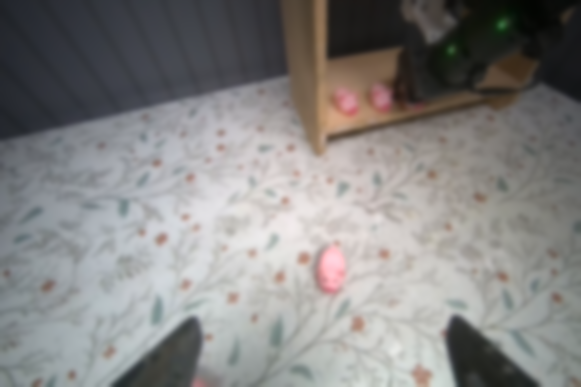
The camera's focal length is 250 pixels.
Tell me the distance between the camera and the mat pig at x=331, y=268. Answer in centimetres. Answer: 28.5 cm
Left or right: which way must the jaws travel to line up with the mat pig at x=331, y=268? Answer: right
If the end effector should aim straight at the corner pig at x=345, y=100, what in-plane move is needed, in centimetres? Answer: right 3.9 cm, up 3.2 cm
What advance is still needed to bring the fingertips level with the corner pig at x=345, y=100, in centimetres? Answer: 32.9 cm
